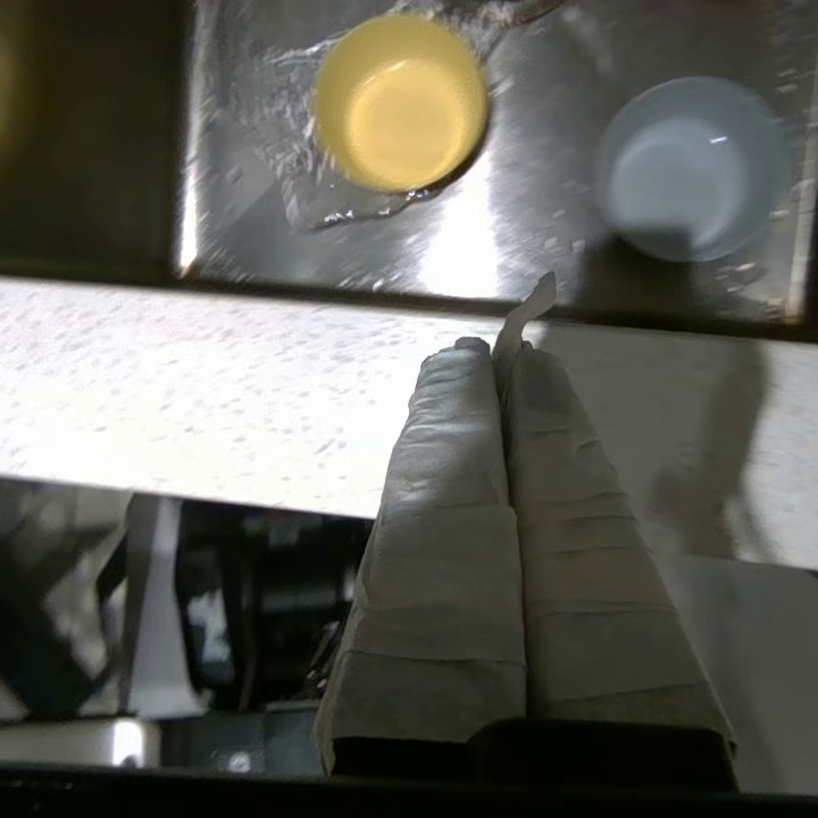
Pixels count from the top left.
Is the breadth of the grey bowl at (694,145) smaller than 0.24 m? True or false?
true
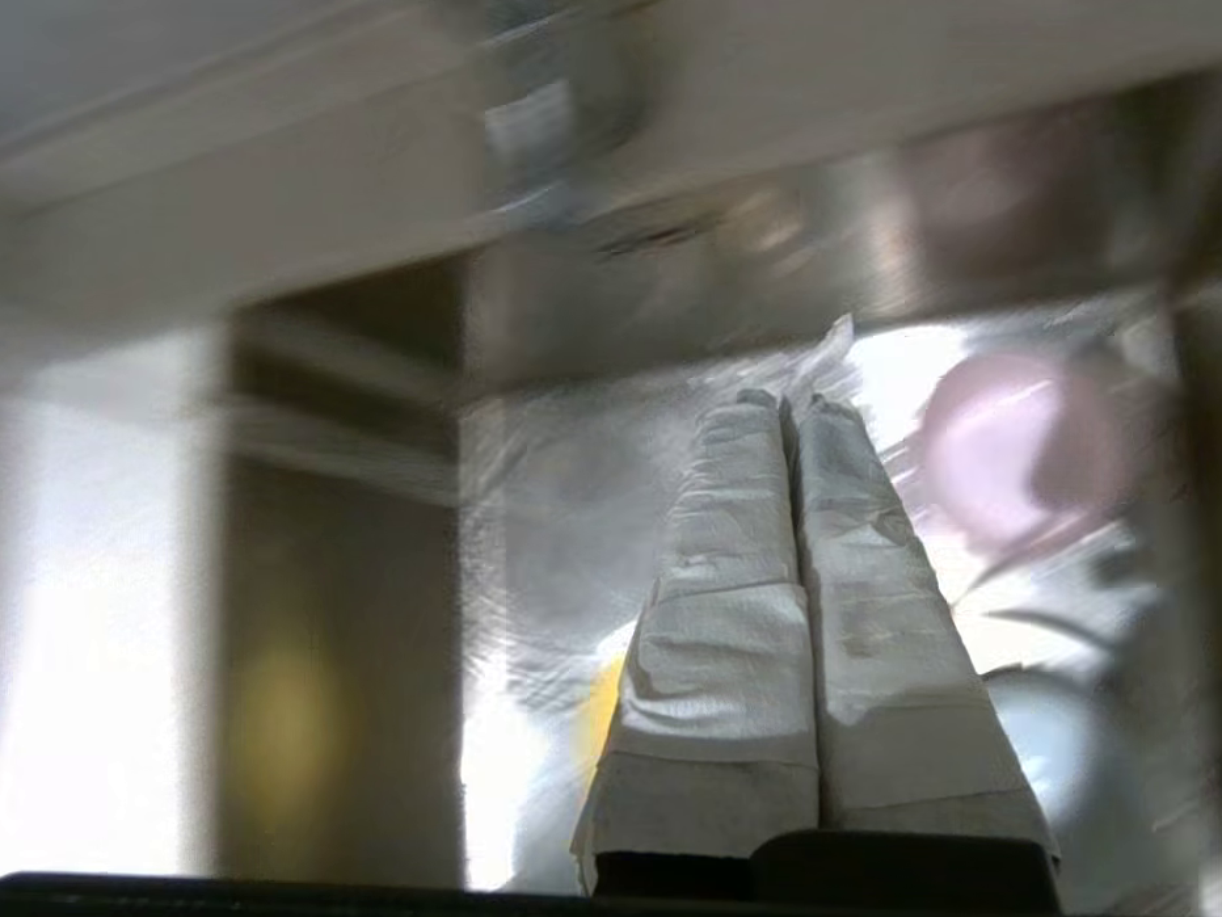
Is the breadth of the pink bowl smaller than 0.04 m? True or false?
false
